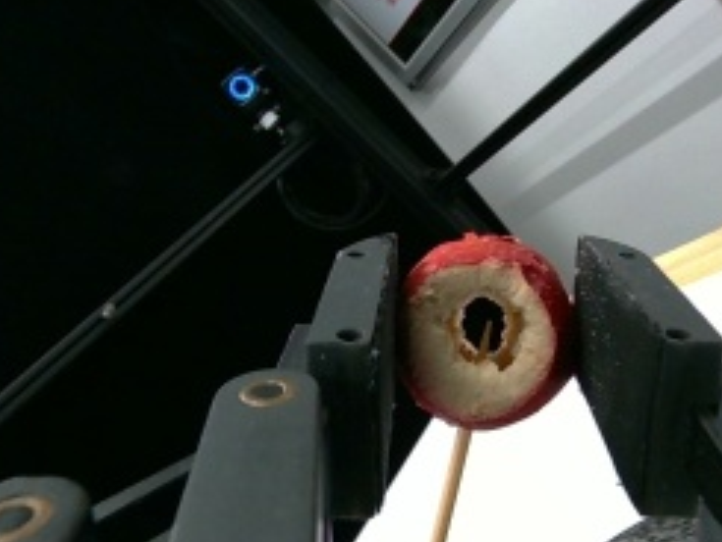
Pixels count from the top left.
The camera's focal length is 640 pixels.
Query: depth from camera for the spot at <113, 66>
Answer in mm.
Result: 1377 millimeters
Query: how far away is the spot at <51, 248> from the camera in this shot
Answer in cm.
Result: 123.1 centimeters
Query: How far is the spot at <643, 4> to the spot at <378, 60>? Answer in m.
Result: 0.801 meters
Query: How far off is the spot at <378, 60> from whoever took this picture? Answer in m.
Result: 1.667 meters
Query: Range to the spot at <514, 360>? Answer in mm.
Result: 100 millimeters
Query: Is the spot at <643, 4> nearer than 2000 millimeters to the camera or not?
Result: Yes
